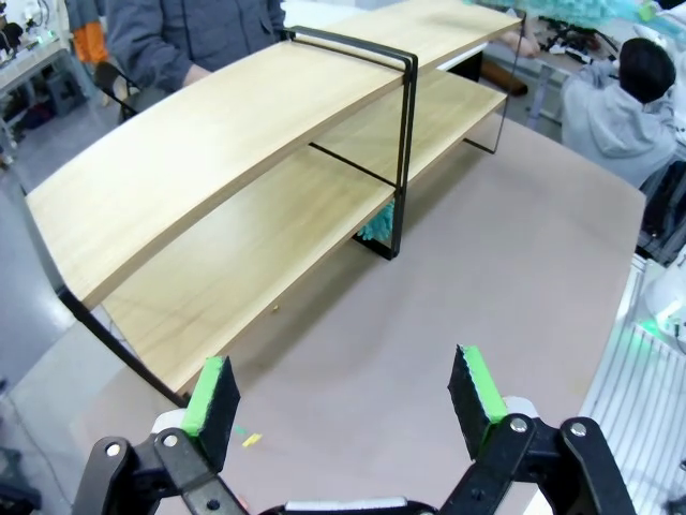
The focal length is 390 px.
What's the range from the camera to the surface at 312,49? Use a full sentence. In camera coordinates, the surface at 312,49 has a depth of 44.2 centimetres.
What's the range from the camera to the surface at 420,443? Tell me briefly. The depth of the surface at 420,443 is 47.9 centimetres.
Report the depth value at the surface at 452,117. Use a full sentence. The photo places the surface at 452,117 at a depth of 66.1 centimetres.
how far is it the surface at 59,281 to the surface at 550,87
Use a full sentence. The surface at 59,281 and the surface at 550,87 are 311.4 centimetres apart.
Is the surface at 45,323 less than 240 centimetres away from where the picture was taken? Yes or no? Yes.
